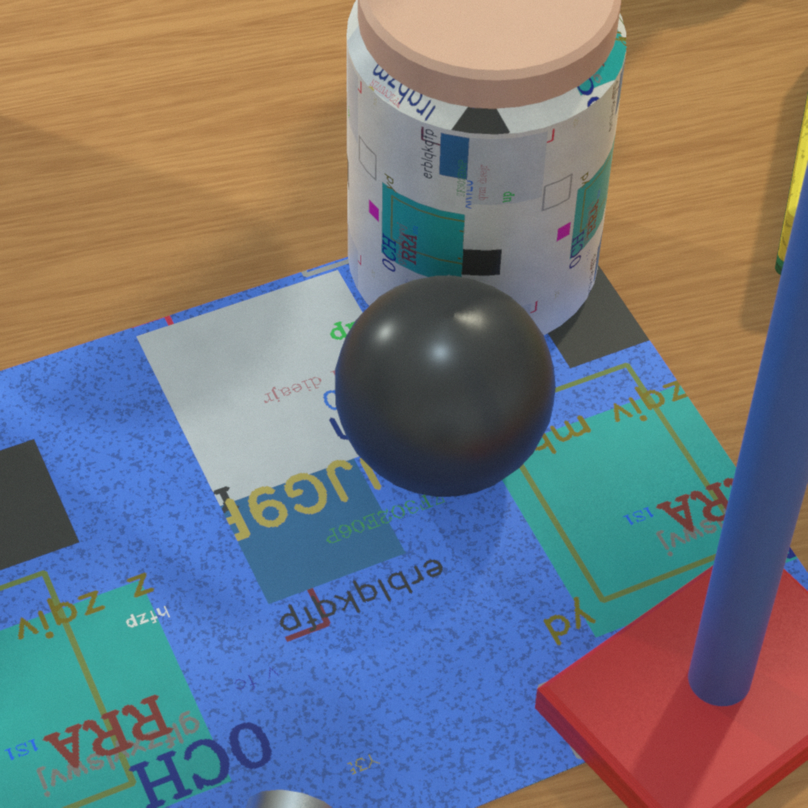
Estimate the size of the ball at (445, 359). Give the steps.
True size ≈ 6.5 cm
Endpoints: (445, 275), (445, 496)
Size in the image = 496 − 275 = 221 px
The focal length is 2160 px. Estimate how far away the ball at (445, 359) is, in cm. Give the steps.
Distance from the camera = focal length × true size / size in the image = 2160 × 6.5 / 221 = 63.5 cm
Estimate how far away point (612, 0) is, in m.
0.625
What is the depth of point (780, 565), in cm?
55.4
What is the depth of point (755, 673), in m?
0.613
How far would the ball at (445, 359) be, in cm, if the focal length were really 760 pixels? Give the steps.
Distance from the camera = focal length × true size / size in the image = 760 × 6.5 / 221 = 22.4 cm
